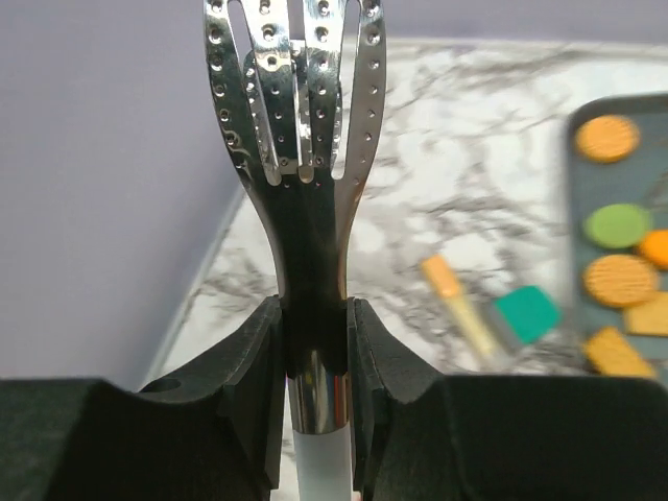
Which is more close to camera, pixel (179, 251) or pixel (356, 148)?
Answer:
Pixel (356, 148), I think.
Range to pixel (256, 31)? (Unit: m)
Answer:
Its depth is about 0.100 m.
How far is pixel (146, 219) from me, looking through this camera? (Unit: m)
Answer:
About 0.425 m from the camera.
What's the z-distance of pixel (20, 262) from the camera? (Unit: m)
Answer:
About 0.326 m.
Distance of pixel (335, 397) from the lens? (Unit: m)
Answer:
Somewhere near 0.131 m.
